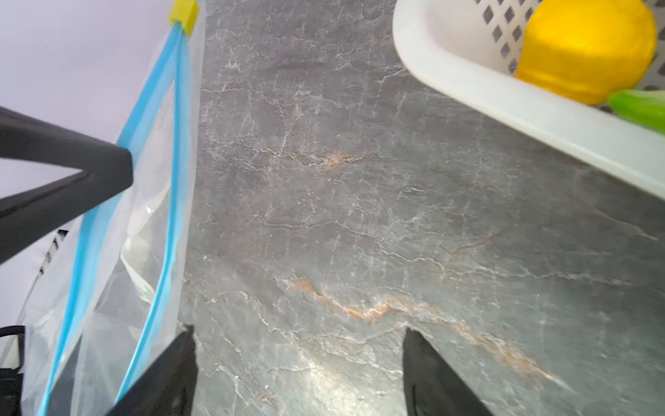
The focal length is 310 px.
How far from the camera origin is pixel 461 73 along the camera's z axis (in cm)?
11.6

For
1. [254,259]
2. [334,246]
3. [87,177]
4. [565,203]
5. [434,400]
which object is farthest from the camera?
[254,259]

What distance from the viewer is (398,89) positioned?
244mm

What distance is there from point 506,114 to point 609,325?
0.126 meters

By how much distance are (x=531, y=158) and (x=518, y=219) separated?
3.5cm

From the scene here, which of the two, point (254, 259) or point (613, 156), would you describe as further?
point (254, 259)

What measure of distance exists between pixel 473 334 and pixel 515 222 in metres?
0.065

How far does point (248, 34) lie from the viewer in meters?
0.356

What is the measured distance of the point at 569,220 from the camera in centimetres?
18.3

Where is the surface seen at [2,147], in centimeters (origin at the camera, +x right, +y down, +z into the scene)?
(-10.7, -1.8, 8.7)

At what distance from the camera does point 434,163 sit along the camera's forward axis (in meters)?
0.222

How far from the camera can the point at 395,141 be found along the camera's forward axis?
23.8 centimetres

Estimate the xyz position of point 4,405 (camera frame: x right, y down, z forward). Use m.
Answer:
(-0.306, 0.172, 0.274)

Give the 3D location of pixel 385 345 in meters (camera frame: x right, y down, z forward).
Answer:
(0.033, 0.083, 0.218)

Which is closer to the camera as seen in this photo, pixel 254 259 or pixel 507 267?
pixel 507 267

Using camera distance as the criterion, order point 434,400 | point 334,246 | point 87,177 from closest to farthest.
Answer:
point 434,400, point 87,177, point 334,246

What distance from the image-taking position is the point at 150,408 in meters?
0.067

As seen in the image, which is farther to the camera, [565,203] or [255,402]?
[255,402]

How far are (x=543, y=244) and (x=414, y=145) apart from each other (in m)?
0.094

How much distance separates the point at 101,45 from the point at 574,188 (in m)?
0.638

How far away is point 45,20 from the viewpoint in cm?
39.1

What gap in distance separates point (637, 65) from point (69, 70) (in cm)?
65.2

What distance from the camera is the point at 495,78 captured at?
0.361ft
